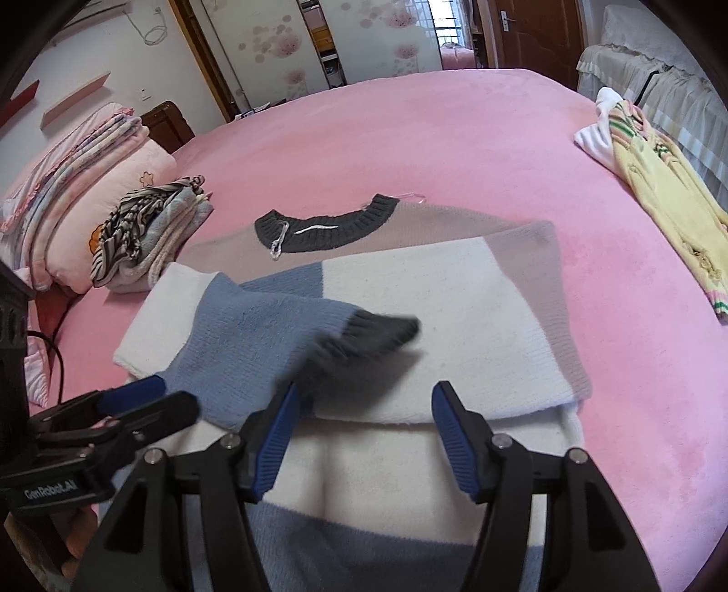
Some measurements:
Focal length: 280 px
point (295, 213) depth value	34 cm.
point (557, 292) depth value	17 cm.
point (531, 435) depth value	13 cm.
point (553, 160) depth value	28 cm.
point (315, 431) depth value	17 cm.
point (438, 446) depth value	14 cm.
